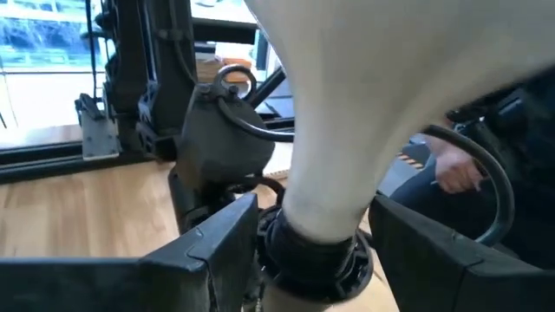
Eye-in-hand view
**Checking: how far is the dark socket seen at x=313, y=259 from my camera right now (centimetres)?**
about 9.9 centimetres

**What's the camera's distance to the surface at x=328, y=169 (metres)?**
about 0.082 metres

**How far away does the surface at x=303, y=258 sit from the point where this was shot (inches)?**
about 3.9 inches

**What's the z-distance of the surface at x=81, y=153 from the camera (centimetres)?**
about 47.4 centimetres

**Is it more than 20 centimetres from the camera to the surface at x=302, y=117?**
nope

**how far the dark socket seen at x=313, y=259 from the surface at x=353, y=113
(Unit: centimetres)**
about 5.6 centimetres

